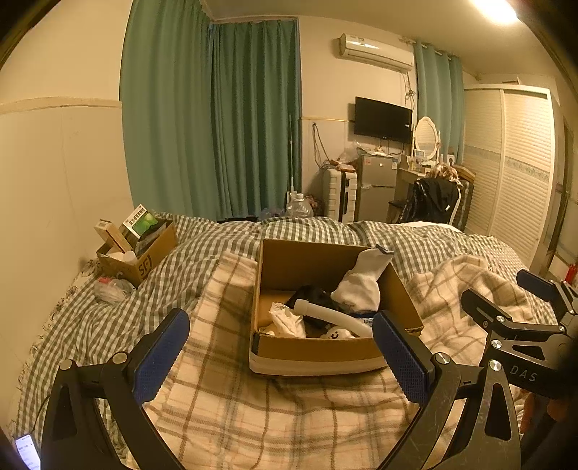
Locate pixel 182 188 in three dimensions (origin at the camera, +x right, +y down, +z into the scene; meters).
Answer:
(-0.665, -0.403, 1.375)

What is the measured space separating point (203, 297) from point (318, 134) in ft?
7.41

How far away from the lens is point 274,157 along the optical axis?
2274mm

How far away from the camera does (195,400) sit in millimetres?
207

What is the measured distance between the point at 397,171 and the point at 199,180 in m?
2.01

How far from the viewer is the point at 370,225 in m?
0.64

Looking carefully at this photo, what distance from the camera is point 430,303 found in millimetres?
337

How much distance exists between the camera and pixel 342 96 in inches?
74.99

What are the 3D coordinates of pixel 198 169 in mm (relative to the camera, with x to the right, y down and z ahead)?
(-663, -632, 1650)

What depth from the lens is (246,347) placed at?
29.5cm

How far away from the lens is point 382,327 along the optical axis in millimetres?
96

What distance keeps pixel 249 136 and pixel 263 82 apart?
0.64 meters

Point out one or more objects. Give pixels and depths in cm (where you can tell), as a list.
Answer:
- open cardboard box (311, 349): 21.7 cm
- white sock (361, 281): 32.0 cm
- cream plaid blanket (253, 405): 23.1 cm
- plastic bag (111, 289): 40.9 cm
- white tube (331, 318): 30.6 cm
- phone (27, 451)

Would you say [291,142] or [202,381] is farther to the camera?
[291,142]

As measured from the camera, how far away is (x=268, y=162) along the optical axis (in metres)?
2.26

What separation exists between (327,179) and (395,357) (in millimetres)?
2133

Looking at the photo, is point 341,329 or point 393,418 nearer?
point 393,418

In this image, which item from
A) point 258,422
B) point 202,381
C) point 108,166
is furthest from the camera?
point 108,166
